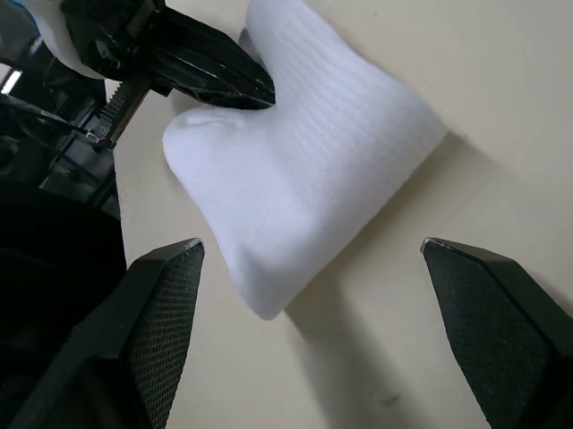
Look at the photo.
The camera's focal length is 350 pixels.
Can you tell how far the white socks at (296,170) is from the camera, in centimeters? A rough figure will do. 12 centimeters.
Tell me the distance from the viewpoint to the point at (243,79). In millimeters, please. 159 millimeters.
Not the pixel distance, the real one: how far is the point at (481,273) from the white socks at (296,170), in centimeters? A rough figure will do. 7 centimeters.
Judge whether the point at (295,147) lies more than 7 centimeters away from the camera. Yes.
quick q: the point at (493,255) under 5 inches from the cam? Yes.
